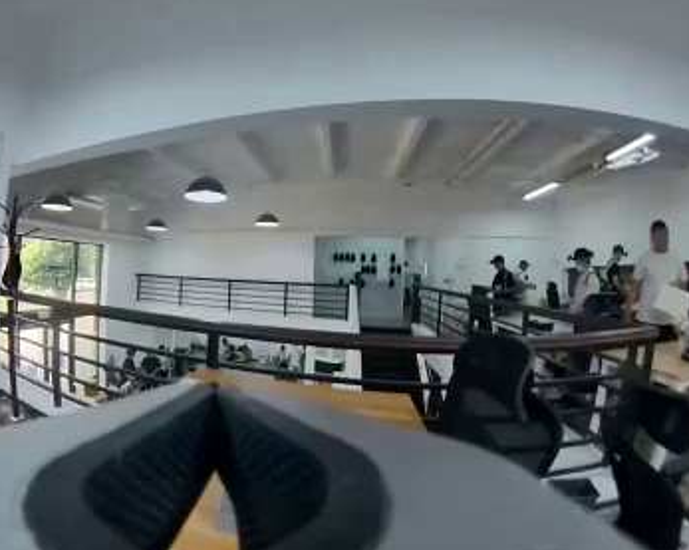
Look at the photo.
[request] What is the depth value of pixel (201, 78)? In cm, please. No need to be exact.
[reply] about 151 centimeters
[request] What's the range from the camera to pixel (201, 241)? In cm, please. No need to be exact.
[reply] about 660 centimeters
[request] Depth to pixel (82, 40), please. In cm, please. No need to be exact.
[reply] about 146 centimeters
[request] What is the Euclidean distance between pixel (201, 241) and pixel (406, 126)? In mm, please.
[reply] about 5099 millimeters
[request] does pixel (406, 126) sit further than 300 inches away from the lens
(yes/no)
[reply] no
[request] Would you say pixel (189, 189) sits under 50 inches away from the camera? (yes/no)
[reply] no
